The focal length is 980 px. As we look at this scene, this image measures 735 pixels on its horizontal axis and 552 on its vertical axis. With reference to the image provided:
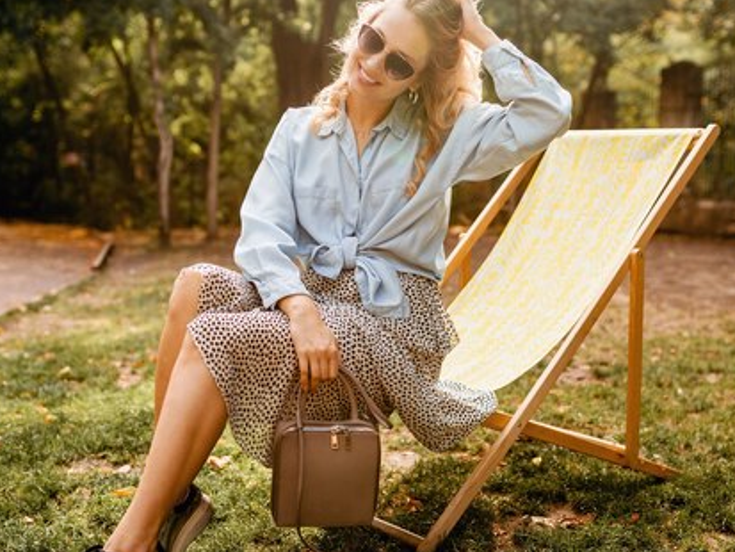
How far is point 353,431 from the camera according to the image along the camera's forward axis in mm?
2402

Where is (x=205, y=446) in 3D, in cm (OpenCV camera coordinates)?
(-40, 42, 241)

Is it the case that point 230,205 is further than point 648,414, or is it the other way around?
point 230,205

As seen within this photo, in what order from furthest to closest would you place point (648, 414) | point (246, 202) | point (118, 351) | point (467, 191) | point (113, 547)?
point (467, 191) → point (118, 351) → point (648, 414) → point (246, 202) → point (113, 547)

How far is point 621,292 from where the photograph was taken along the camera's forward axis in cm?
768

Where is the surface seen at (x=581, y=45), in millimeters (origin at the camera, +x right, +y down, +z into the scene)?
(2794, -3012, 12941)

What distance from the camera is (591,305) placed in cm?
315

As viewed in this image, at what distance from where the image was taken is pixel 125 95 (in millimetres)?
15289

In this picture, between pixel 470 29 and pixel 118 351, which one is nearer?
pixel 470 29

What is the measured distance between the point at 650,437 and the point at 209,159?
10.6 meters

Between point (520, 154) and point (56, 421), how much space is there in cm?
235

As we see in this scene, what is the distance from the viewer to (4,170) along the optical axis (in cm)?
1620

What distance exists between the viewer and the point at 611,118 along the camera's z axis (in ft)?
46.6

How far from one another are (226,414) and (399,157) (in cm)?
91

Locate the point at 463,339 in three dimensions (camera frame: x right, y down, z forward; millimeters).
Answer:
(348, 229, 3545)

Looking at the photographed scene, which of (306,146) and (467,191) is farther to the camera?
(467,191)

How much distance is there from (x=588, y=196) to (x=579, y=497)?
3.88ft

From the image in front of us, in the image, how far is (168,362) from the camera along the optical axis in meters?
2.62

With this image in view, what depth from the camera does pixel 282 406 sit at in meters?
2.45

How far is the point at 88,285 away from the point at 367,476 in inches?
270

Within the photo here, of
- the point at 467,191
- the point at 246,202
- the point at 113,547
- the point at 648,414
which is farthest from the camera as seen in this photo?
the point at 467,191

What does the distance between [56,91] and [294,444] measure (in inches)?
537

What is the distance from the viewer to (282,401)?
8.02 ft
